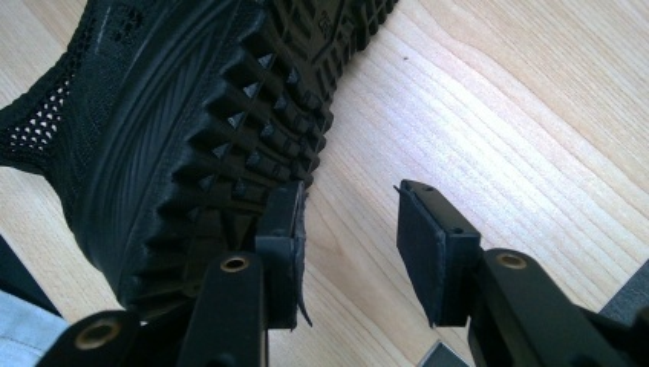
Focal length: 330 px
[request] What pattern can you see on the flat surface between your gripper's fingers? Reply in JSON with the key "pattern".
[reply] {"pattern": "wood grain"}
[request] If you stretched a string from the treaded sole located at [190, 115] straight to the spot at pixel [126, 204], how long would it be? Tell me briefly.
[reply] They're about 29 mm apart.
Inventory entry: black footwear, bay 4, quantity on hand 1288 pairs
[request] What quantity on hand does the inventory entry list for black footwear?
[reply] 1288 pairs
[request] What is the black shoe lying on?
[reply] a pale wood-grain surface
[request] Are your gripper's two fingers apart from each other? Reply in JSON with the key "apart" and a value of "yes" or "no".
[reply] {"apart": "yes"}
